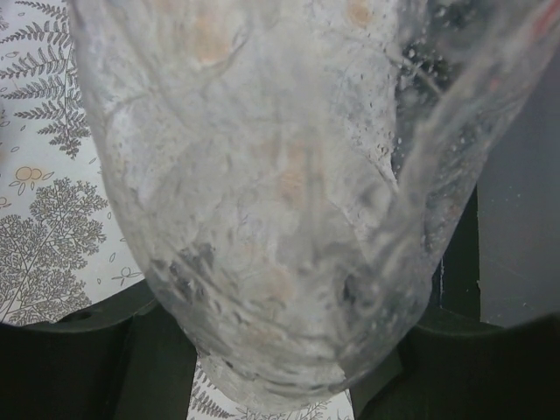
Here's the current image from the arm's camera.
I need to know if pixel 27,376 is closer than 3.2 in to the camera. Answer yes or no.
=> Yes.
Give me the range from the camera to pixel 435,325. (in inches)
=> 2.9
Which one is more in the foreground, pixel 554,191 or pixel 16,35?
=> pixel 16,35
the depth at pixel 35,286 (inches)?
=> 9.4
From the camera, how far is pixel 82,118 (inches)?
=> 11.0
